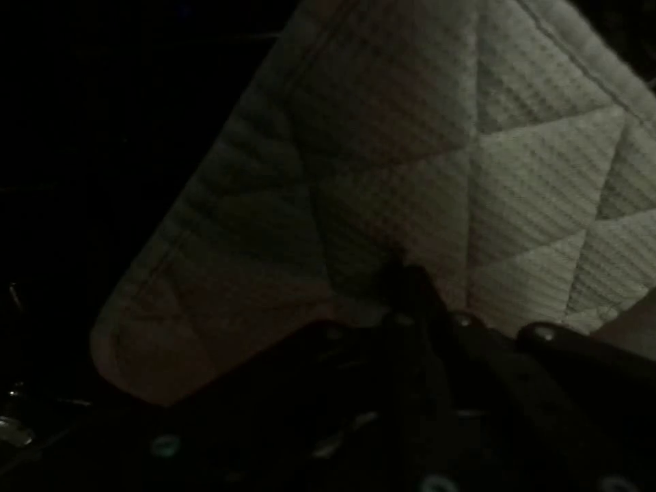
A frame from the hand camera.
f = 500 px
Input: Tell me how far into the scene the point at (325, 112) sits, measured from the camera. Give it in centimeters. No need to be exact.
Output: 14
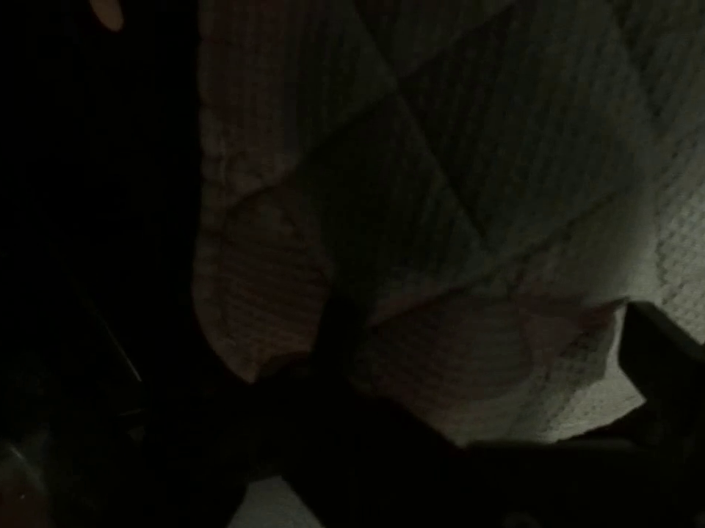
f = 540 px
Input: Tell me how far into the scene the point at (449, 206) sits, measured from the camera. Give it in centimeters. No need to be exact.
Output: 13
